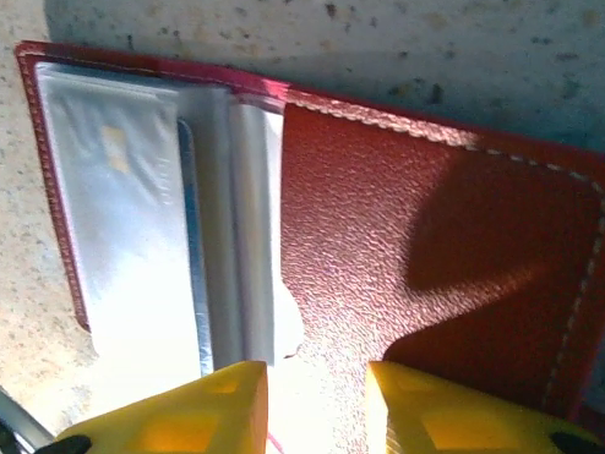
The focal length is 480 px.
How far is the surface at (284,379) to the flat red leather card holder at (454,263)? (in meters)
About 0.059 metres, straight-line.

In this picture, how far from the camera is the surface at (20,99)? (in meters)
Around 0.163 metres.

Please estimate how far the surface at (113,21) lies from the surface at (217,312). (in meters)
That's roughly 0.077 metres.

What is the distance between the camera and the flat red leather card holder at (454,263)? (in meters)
I'd estimate 0.077 metres.

